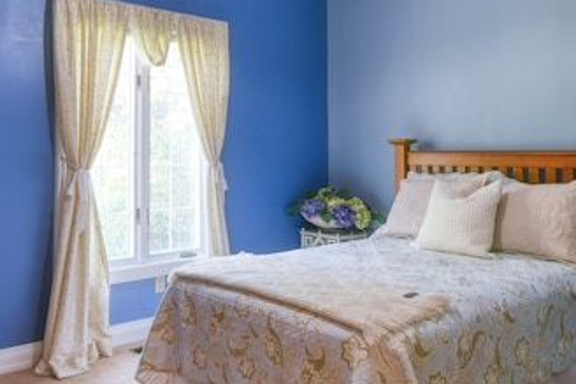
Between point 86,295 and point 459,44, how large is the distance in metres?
2.90

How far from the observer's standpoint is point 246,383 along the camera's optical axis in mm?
2192

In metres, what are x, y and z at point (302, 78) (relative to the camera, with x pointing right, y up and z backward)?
(0.12, 0.94, -4.63)

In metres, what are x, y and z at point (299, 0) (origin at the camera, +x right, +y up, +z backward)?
(0.09, 1.57, -4.57)

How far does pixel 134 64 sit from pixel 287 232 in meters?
1.77

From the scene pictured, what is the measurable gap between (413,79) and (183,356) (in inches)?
104

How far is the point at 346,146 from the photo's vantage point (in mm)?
4715

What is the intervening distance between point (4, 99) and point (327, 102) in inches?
101

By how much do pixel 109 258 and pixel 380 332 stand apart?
2332 mm

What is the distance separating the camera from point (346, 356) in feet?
5.95

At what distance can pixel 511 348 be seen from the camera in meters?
2.17

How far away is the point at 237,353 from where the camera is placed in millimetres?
2243

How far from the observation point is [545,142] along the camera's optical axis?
3.47m

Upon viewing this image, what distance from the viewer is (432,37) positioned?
4.03 m

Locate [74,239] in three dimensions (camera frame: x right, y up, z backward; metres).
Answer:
(-1.22, -0.27, -3.27)

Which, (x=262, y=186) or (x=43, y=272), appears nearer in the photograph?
(x=43, y=272)

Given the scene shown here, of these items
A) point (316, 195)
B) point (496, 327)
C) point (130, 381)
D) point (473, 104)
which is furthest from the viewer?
point (316, 195)

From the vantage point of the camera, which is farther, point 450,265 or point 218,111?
point 218,111

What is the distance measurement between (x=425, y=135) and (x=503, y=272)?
1.79 metres

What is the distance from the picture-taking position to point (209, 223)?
13.1 ft

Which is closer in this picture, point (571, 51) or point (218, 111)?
point (571, 51)

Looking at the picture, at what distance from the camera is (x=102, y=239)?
134 inches

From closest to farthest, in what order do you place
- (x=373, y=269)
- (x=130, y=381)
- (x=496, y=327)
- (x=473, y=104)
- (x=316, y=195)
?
(x=496, y=327), (x=373, y=269), (x=130, y=381), (x=473, y=104), (x=316, y=195)
